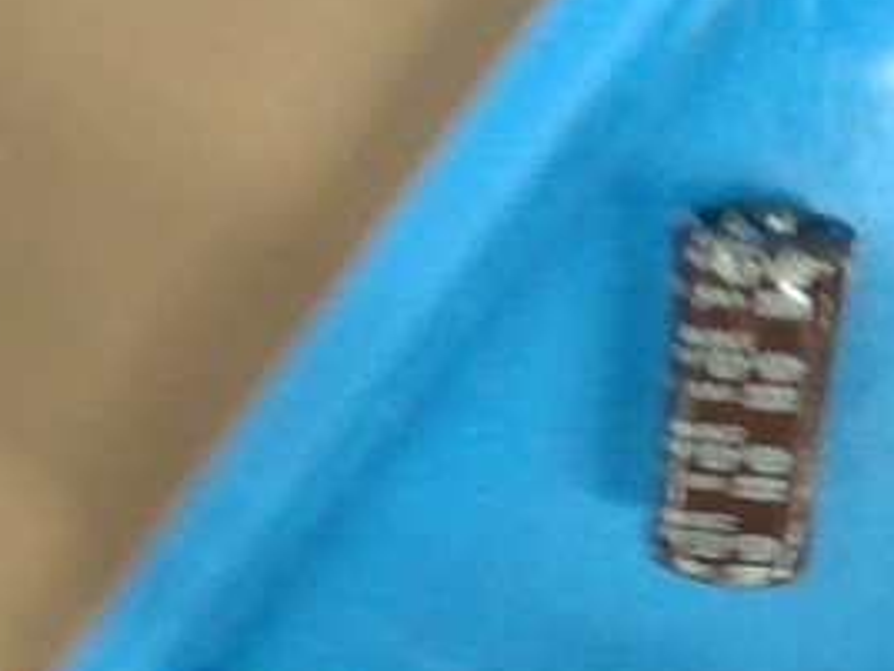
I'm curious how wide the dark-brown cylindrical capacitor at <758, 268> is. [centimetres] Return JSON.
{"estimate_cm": 2.4}
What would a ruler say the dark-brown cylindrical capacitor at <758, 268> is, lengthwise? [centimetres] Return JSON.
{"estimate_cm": 6.5}
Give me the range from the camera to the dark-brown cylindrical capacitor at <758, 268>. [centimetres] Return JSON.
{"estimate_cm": 19.9}
